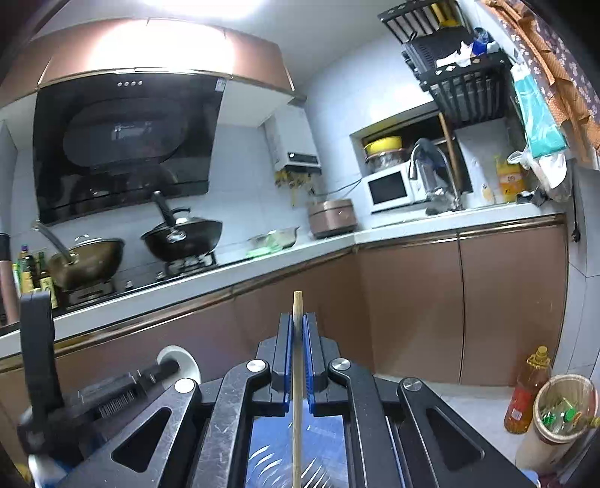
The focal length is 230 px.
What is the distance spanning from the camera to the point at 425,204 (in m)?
1.150

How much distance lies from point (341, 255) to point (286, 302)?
0.327m

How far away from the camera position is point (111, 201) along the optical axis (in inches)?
29.42

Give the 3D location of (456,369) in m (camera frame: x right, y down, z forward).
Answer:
(0.668, 0.451, 0.709)

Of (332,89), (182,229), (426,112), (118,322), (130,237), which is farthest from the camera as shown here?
(332,89)

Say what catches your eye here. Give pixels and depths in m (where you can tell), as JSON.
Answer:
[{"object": "white spoon", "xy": [180, 362], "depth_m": 0.189}, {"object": "clear jar", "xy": [300, 466]}, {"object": "bin", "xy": [559, 417]}, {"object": "oil bottle", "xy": [527, 390]}, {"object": "wooden chopstick", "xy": [297, 375]}]

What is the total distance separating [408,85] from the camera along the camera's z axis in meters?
1.008

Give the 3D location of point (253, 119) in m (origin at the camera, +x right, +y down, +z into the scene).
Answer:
(-0.273, -0.893, 1.238)

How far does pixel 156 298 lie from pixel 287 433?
404 millimetres

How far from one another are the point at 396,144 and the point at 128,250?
162.0cm

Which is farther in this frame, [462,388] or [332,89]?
[332,89]

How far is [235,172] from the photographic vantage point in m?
1.255

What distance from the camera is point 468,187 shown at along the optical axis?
96.1cm

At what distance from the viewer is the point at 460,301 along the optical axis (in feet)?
2.228

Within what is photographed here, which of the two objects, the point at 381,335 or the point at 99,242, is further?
the point at 381,335

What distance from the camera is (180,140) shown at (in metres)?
0.801

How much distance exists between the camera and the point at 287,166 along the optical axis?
4.463ft

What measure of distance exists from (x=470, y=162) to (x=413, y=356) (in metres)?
1.046
